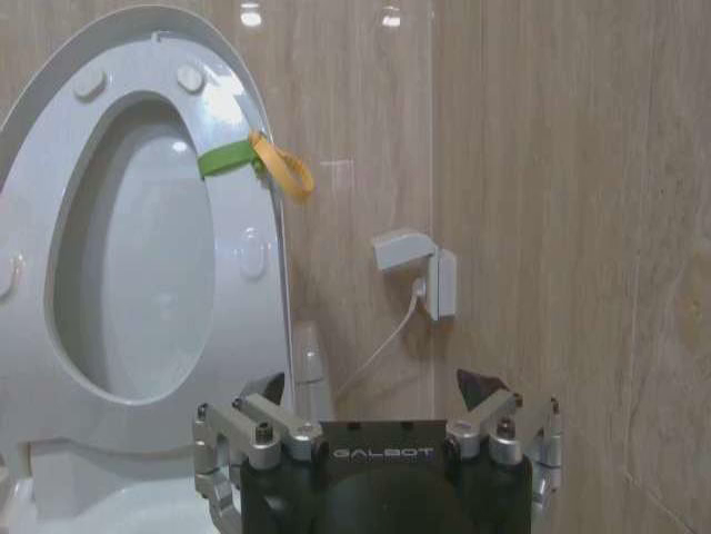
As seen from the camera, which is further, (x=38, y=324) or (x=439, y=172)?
(x=439, y=172)

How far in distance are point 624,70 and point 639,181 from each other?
80mm

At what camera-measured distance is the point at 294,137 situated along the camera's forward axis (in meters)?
0.805

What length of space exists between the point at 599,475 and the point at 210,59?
2.044 ft

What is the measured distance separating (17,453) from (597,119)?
74.6 centimetres

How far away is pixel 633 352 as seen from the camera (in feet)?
1.082

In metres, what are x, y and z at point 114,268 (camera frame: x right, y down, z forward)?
(-0.348, -0.004, 0.501)

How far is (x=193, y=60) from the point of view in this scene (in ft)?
1.660

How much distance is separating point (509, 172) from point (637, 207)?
0.757 feet

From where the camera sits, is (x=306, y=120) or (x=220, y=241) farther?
(x=306, y=120)

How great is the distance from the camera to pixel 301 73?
79.7 centimetres

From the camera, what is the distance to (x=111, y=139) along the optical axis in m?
0.497

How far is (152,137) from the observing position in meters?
0.518

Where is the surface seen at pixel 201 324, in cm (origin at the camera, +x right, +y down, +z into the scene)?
(-23.2, 5.7, 51.8)

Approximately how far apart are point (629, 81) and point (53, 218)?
2.153ft

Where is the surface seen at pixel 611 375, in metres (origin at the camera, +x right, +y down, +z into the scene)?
(0.252, 0.078, 0.358)

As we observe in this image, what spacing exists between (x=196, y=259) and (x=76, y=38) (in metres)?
0.294

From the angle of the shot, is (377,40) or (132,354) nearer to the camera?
(132,354)

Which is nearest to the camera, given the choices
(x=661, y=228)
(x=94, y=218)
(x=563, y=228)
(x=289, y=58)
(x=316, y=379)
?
(x=661, y=228)

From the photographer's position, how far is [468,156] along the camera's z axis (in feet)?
2.194

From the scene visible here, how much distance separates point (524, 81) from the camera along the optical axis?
49.1 centimetres

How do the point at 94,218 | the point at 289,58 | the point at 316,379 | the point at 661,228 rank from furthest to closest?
the point at 289,58, the point at 316,379, the point at 94,218, the point at 661,228

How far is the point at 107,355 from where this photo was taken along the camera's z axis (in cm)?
48.6
